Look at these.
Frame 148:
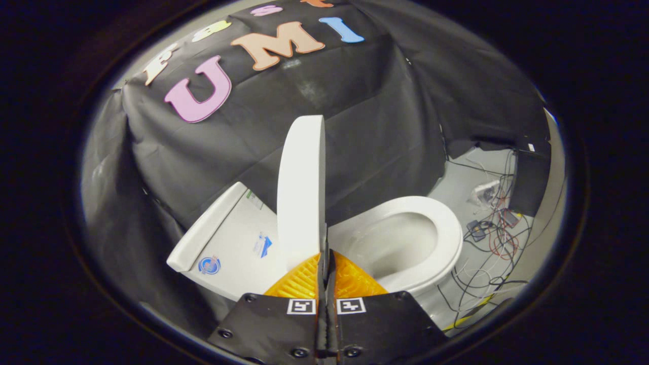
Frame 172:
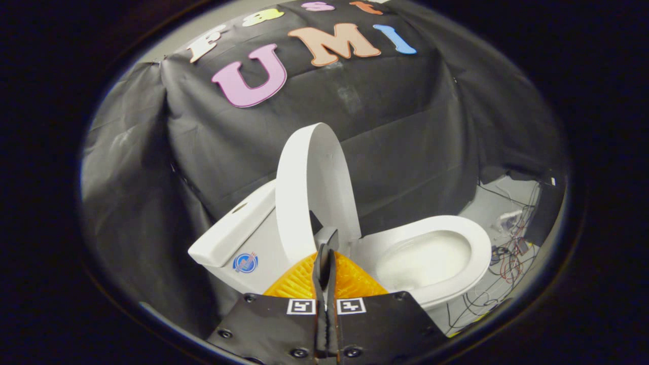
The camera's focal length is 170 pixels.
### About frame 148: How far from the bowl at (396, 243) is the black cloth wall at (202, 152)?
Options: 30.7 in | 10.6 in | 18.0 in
30.7 in

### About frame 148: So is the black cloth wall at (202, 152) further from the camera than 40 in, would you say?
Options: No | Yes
No

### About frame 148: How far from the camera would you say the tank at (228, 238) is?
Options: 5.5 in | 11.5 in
11.5 in

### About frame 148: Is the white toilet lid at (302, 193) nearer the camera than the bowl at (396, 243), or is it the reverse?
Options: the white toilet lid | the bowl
the white toilet lid

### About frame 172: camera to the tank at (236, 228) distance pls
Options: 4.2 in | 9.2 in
9.2 in

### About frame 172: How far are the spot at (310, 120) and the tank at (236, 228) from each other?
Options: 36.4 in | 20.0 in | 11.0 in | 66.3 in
20.0 in

